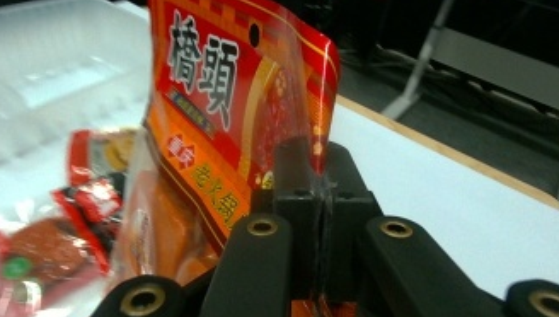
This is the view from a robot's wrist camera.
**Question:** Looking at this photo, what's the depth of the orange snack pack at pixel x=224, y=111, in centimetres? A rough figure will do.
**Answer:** The orange snack pack at pixel x=224, y=111 sits about 15 centimetres away.

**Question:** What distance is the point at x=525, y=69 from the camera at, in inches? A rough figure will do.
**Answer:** It's about 59 inches away.

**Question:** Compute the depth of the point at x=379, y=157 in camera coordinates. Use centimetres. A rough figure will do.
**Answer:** That's 46 centimetres.

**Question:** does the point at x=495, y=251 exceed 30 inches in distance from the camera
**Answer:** nope

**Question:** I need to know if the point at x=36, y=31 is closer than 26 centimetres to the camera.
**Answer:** nope

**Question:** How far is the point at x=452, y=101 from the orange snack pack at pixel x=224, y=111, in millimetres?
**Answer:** About 1974 millimetres.

